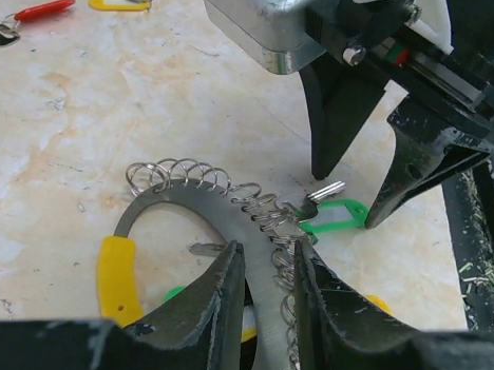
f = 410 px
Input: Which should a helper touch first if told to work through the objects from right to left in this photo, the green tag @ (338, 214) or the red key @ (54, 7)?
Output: the green tag
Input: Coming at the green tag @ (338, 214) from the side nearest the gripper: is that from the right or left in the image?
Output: left
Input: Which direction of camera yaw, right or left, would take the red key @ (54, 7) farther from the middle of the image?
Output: right
